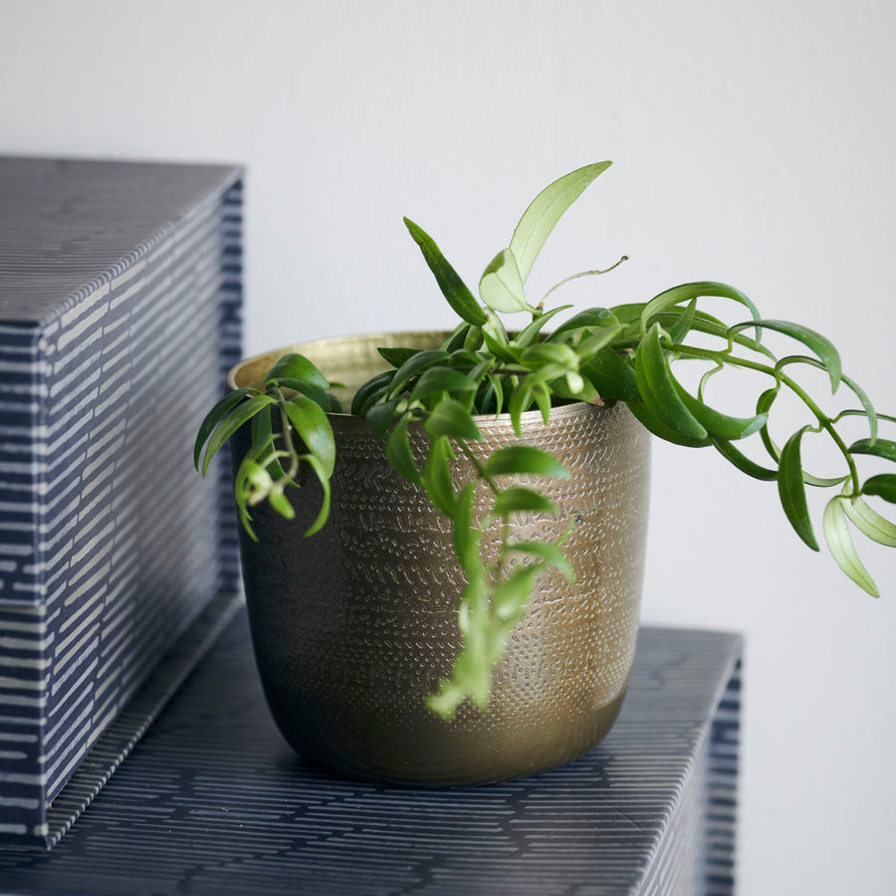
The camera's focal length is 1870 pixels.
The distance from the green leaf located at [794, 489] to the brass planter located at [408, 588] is 0.13 m.
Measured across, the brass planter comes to 0.13 m.
